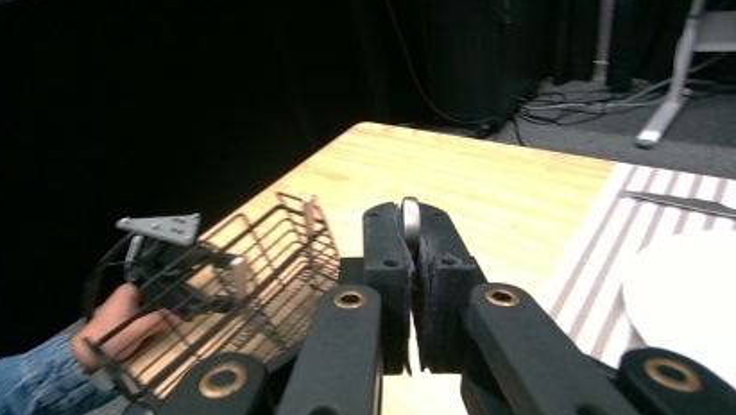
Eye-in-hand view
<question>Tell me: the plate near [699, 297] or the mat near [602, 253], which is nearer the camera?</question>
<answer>the plate</answer>
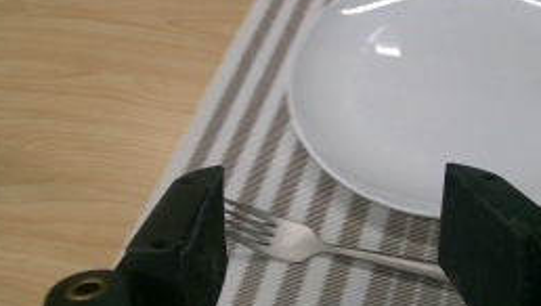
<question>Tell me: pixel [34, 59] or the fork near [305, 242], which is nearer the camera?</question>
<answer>the fork near [305, 242]</answer>
